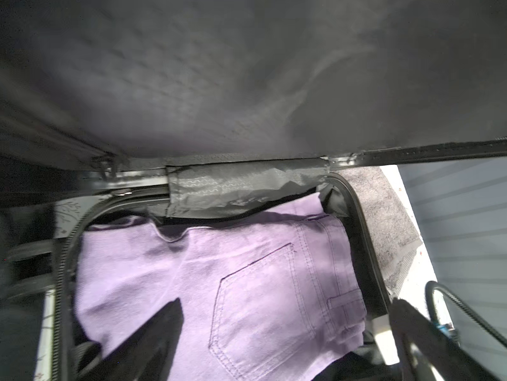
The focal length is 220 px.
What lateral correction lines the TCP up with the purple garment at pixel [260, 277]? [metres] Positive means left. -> 0.030
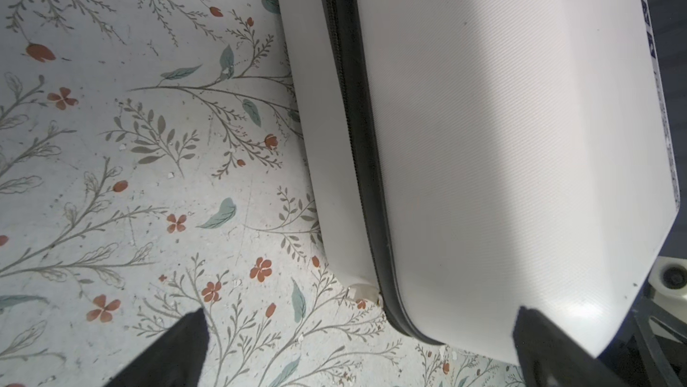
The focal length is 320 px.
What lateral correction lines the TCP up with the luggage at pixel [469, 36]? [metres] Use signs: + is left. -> -0.047
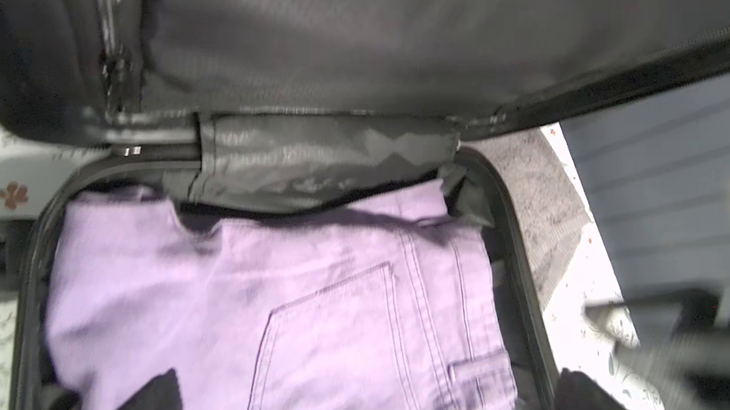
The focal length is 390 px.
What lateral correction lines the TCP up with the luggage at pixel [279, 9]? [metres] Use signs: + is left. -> 0.030
